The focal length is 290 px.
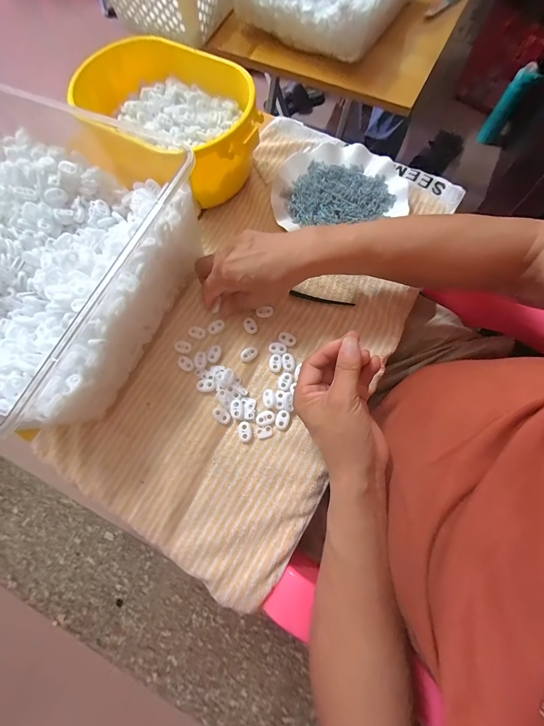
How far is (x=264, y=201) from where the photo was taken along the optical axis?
423mm

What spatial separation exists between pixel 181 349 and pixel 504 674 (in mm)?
370

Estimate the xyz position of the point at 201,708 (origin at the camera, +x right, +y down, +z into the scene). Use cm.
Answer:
(-15.8, 78.1, 65.2)

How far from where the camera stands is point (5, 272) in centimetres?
31.1

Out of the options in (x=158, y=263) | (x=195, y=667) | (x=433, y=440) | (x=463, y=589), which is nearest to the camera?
(x=463, y=589)

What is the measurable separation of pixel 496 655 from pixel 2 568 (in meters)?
1.098

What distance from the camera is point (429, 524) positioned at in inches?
9.25

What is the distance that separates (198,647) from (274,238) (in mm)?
922

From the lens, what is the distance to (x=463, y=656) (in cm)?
17.7

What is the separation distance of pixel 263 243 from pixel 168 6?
531mm

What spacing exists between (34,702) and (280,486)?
0.895 meters

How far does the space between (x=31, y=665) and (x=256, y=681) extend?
1.814ft

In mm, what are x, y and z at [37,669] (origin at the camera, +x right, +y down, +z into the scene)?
(-575, 750, 706)

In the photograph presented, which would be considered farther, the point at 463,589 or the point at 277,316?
the point at 277,316

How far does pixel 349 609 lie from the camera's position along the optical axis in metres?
0.233

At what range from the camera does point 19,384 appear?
259 mm

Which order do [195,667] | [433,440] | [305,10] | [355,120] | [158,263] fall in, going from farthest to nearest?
[355,120], [195,667], [305,10], [158,263], [433,440]

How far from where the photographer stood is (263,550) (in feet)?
0.984

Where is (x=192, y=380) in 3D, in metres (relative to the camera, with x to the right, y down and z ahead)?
(-0.098, 0.022, 0.354)

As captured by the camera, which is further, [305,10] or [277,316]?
[305,10]

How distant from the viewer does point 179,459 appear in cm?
33.0

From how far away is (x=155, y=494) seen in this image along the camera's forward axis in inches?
12.69

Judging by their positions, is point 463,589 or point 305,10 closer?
point 463,589
